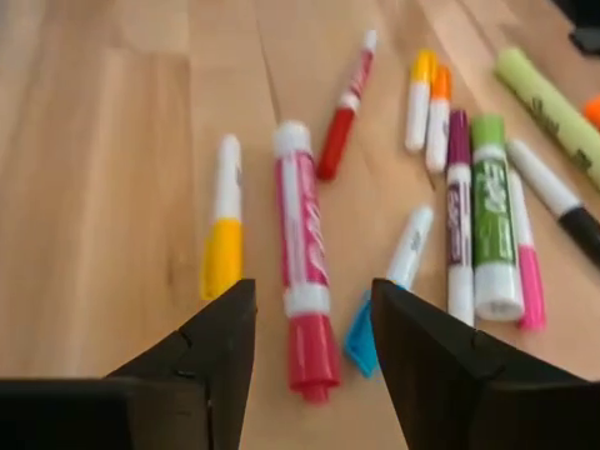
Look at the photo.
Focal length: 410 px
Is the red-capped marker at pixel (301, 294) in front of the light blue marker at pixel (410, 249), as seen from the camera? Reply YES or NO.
YES
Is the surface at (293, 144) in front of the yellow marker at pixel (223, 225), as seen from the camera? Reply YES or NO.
NO
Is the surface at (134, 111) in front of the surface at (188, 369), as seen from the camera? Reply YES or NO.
NO
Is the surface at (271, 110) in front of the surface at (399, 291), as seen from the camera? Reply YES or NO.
NO
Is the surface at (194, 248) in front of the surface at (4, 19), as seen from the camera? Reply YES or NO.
YES
